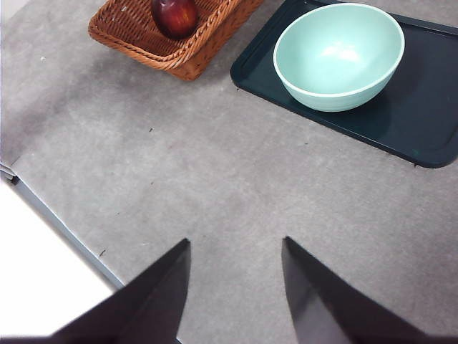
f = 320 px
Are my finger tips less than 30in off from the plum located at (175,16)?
Yes
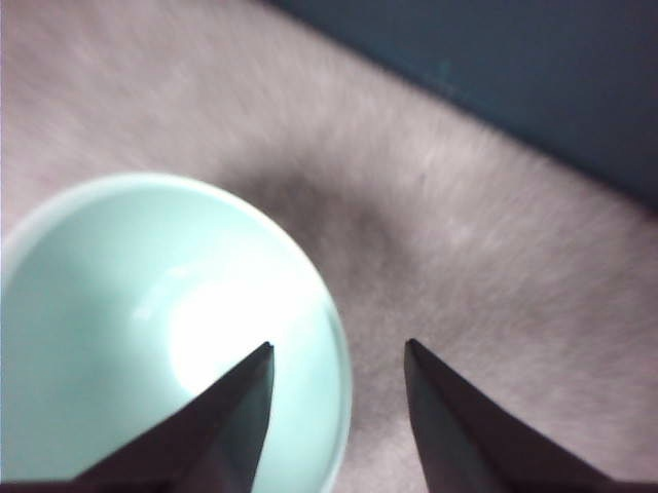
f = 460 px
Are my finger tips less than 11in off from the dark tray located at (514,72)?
Yes
